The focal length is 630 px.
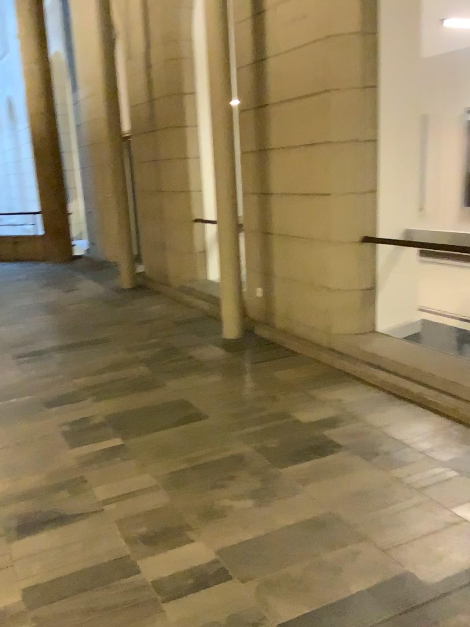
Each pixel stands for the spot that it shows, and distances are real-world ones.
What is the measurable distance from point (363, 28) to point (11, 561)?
428cm

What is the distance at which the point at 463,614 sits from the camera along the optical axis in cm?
217

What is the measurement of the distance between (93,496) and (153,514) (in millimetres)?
362

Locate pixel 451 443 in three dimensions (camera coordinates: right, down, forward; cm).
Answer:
(120, 72, 349)

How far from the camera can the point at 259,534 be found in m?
2.70

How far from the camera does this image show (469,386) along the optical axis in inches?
161

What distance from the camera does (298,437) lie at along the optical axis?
12.0 ft

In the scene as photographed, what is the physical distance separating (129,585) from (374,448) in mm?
1610

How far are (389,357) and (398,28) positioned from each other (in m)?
2.57

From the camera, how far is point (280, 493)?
9.95 feet

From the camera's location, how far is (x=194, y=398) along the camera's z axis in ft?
14.1

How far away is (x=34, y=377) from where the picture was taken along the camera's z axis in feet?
15.8

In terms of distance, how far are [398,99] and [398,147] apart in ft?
1.21

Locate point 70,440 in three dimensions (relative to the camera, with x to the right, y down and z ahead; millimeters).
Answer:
(-984, 757, 3725)

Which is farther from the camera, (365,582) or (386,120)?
(386,120)

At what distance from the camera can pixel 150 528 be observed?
278cm

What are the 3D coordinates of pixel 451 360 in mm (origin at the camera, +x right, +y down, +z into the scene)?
(1563, 338, 4546)

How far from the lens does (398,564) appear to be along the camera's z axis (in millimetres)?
2449

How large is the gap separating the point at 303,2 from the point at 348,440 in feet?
11.1
